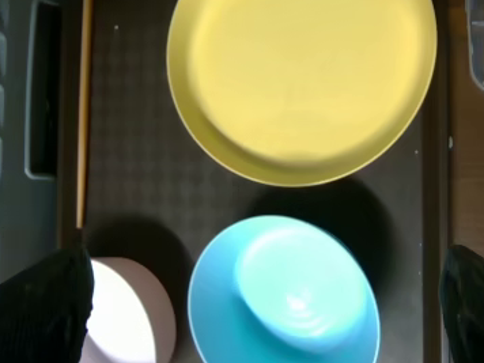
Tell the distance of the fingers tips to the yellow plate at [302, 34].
It's 23.4 centimeters.
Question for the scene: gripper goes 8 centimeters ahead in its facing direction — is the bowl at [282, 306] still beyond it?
yes
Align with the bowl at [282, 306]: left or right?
I'm going with right.
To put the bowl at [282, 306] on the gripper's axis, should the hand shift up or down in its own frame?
It's down.
